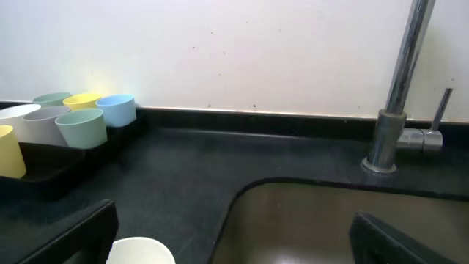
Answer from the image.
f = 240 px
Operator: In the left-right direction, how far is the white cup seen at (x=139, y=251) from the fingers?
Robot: Left by 7.6 cm.
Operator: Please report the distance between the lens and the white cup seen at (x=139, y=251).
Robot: About 19.0 cm.
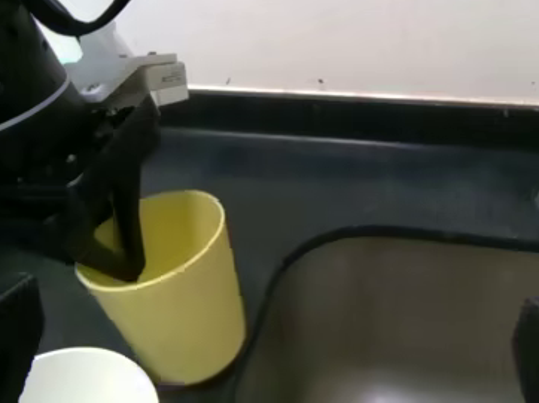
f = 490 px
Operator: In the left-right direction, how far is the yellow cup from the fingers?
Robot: Left by 4.8 cm.
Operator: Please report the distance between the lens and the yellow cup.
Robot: About 22.6 cm.
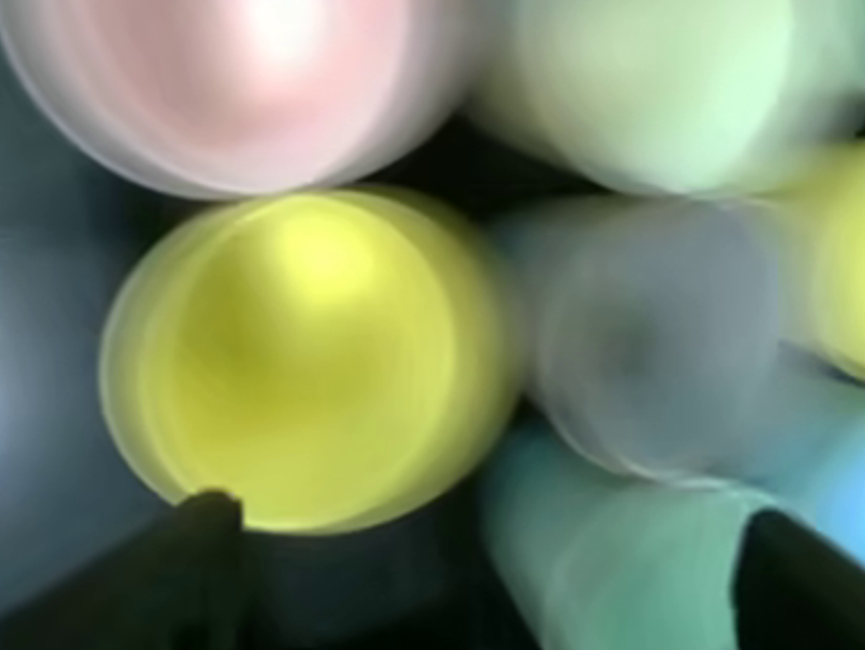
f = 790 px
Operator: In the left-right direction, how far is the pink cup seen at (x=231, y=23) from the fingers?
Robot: Left by 4.9 cm.
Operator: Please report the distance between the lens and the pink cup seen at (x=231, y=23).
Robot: About 15.4 cm.
